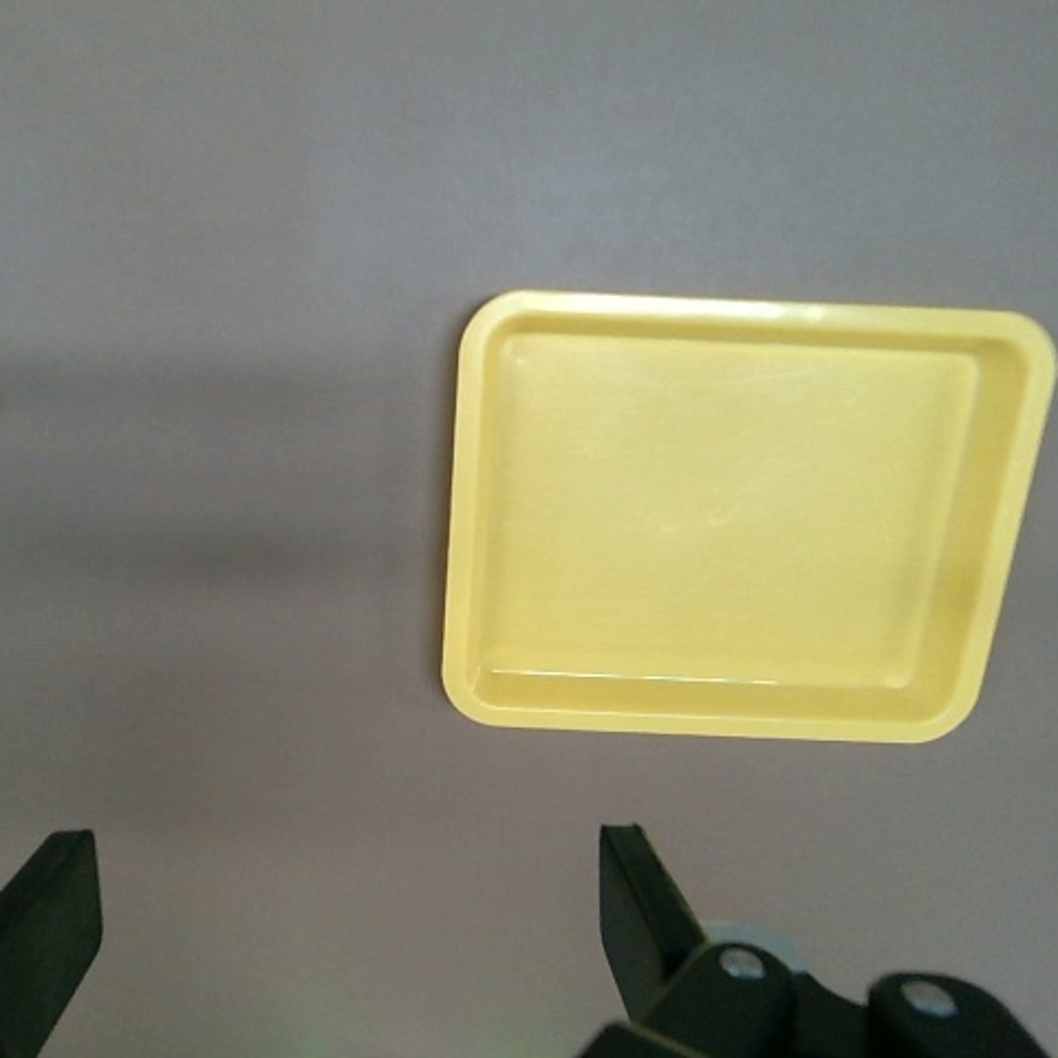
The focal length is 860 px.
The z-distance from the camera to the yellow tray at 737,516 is 20.7 inches.
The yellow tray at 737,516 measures 13.2 inches across.
